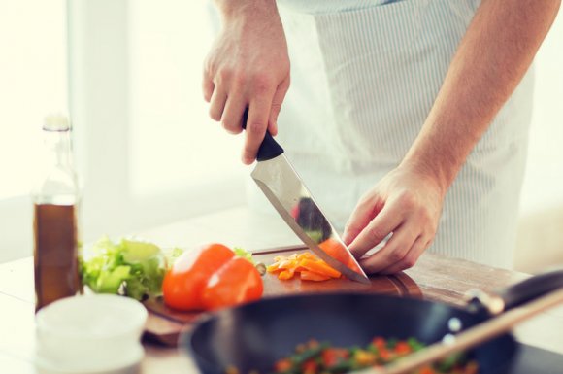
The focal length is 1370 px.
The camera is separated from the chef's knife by 5ft.
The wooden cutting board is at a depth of 5ft.
